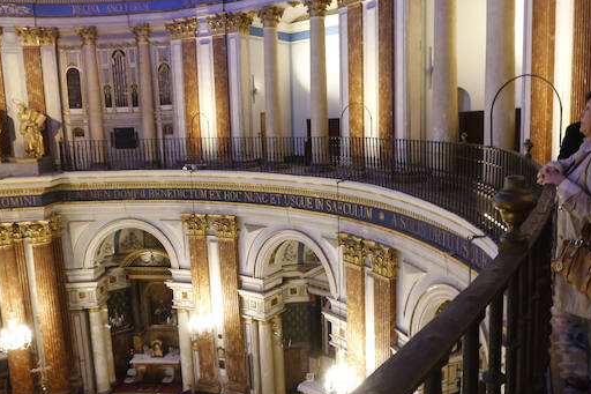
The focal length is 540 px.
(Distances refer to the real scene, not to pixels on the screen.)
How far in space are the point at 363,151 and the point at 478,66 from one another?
5.26 m

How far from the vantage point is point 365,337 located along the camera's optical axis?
11.5 m

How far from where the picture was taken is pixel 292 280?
53.1 feet

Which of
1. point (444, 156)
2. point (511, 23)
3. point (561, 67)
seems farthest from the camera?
point (444, 156)

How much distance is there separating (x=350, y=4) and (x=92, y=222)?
33.6 ft

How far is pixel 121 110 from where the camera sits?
18.6 m

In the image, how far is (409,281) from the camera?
32.7 ft

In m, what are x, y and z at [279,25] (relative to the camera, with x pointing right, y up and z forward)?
(-0.51, 6.22, 19.74)

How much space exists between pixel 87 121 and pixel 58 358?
24.6 feet

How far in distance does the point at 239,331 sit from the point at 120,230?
609 centimetres

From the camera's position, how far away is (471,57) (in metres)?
15.0

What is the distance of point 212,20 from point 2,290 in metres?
10.1

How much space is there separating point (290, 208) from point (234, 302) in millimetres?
3932

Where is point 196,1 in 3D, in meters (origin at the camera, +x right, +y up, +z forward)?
(-2.99, 6.02, 17.00)

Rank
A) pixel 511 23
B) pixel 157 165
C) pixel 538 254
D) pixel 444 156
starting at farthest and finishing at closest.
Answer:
pixel 157 165, pixel 444 156, pixel 511 23, pixel 538 254

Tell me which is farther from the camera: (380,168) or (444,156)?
(380,168)

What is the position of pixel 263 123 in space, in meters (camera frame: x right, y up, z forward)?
(-0.99, 2.42, 17.84)

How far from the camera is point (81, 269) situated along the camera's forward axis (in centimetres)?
1739

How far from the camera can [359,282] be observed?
11470mm

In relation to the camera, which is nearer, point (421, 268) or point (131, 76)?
point (421, 268)

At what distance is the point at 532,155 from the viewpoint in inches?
276

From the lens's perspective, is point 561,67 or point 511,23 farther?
point 511,23

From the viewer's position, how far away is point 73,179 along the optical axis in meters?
17.0
